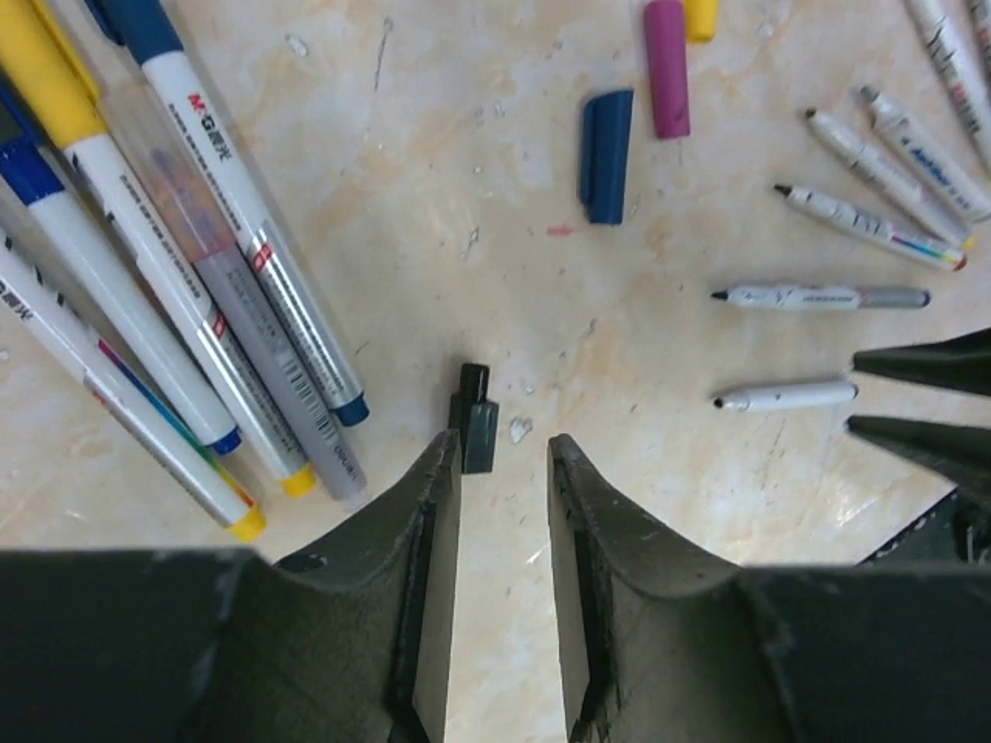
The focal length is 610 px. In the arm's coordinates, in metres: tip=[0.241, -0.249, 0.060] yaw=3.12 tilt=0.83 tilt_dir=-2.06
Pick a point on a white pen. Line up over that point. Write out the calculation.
White pen: pixel (878, 171)
Where the gripper would land: (450, 417)
Offset right in the image ≈ 0.190 m
Offset up in the image ≈ 0.086 m
Image right, in the arm's axes = (cos(yaw), sin(yaw)) = (cos(3.12), sin(3.12)) = (-1.000, 0.022)
Image up, in the arm's axes = (-sin(yaw), cos(yaw)) = (-0.022, -1.000)
Move = offset right × image right + offset up × image up = 0.190 × (-1.000, 0.022) + 0.086 × (-0.022, -1.000) = (-0.192, -0.082) m
New position = tip + move = (0.241, -0.249) + (-0.192, -0.082) = (0.049, -0.331) m
Length of the move = √((-0.192)² + (-0.082)²) = 0.209 m
Lined up before the move (within 0.02 m)? 0.209 ≥ 0.02, so no
